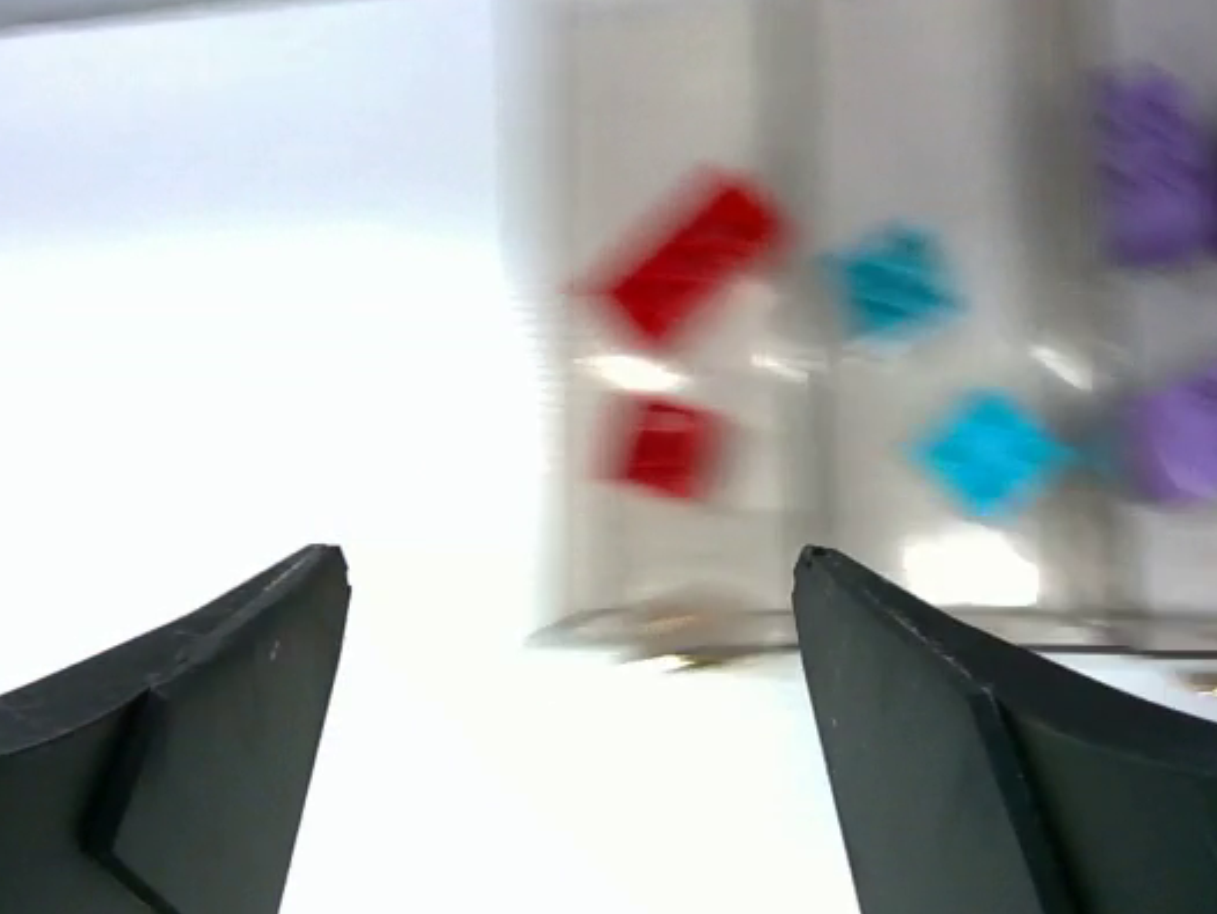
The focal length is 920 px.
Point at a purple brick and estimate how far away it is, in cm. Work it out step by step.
Pixel: (1162, 200)
Edge pixels: (1102, 174), (1212, 160)
Apparent span = √((1212 - 1102)² + (174 - 160)²) = 111 px
Physical span ≈ 3.2 cm
Distance = focal length × physical span / apparent span = 920 × 3.2 / 111 = 26.5 cm
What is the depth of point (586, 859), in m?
0.324
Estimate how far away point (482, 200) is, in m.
0.355
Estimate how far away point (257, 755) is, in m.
0.111
